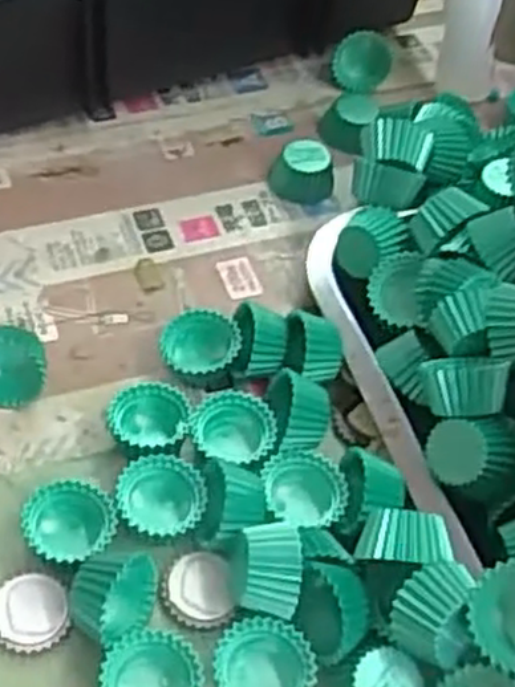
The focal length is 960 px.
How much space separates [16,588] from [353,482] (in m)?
0.127

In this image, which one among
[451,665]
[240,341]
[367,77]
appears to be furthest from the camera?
[367,77]

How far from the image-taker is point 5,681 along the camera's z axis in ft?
1.040

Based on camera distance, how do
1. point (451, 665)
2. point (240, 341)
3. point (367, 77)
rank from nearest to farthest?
1. point (451, 665)
2. point (240, 341)
3. point (367, 77)

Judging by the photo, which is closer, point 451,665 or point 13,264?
point 451,665

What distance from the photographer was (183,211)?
458 mm

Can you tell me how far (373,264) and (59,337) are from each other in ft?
0.450

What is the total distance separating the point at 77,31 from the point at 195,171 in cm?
9.2

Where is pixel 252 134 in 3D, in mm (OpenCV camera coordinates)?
(-3, -110, 500)

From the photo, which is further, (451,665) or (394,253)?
(394,253)

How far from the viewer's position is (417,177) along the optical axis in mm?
420

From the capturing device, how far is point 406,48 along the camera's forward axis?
56.0 centimetres

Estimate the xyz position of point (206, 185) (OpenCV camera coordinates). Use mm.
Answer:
(-25, -78, 471)

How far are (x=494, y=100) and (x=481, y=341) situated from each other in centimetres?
22.5

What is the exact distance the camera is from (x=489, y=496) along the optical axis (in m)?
0.351

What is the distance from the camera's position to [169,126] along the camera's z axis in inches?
19.58

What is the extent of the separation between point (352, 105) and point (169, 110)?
0.096 meters

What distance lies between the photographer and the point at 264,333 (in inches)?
15.61

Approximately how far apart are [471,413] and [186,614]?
122mm

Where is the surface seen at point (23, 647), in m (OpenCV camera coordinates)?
(-0.078, 0.101, 0.321)

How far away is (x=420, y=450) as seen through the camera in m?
0.363

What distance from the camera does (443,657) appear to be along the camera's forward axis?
0.305m
